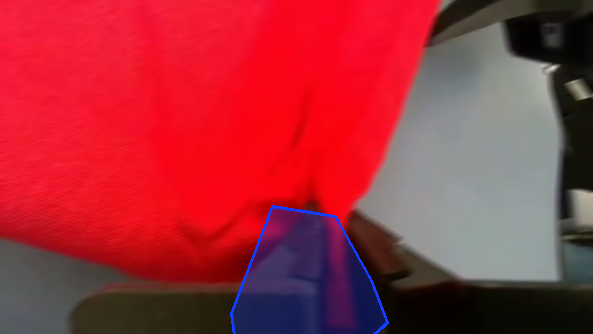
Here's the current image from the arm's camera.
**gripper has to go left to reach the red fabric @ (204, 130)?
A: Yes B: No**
A

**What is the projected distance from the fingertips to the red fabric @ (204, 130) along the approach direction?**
0.4 in

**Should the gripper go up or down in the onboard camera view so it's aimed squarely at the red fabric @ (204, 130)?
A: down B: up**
B

